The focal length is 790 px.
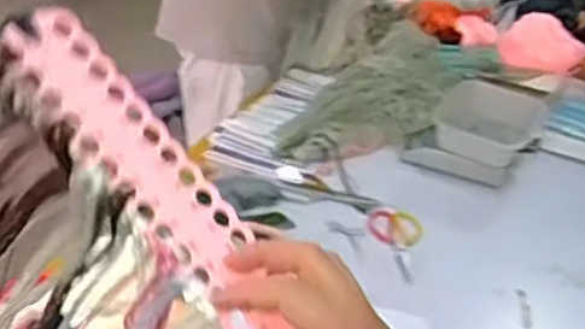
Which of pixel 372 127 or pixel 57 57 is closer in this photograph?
pixel 57 57

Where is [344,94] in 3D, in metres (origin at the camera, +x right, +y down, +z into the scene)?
(0.132, -0.178, 2.018)

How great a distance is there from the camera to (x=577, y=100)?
7.097ft

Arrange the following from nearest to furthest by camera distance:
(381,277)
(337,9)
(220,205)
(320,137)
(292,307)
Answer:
1. (292,307)
2. (220,205)
3. (381,277)
4. (320,137)
5. (337,9)

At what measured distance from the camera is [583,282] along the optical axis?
1844 millimetres

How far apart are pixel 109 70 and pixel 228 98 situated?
1.48 metres

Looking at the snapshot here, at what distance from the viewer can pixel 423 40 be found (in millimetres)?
2273

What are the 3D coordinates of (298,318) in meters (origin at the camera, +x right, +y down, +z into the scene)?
(0.003, 0.080, 0.410)

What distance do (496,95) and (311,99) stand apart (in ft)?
1.50

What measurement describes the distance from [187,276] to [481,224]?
1.51 m

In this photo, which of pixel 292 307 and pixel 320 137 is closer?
pixel 292 307

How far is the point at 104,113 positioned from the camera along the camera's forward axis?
0.45 m

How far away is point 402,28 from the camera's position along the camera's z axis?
2272 millimetres

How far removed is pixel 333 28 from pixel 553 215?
30.75 inches

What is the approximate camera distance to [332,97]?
6.582ft

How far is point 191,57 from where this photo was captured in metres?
1.94

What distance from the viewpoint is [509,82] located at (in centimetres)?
227.1

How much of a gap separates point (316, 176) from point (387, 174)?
0.654 ft

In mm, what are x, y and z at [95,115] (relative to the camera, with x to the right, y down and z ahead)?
(-110, -28, 441)

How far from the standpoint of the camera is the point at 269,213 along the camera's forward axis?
161.3cm

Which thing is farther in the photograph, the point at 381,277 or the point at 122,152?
the point at 381,277

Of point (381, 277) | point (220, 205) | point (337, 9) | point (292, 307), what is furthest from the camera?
point (337, 9)

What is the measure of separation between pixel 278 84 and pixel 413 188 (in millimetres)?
453
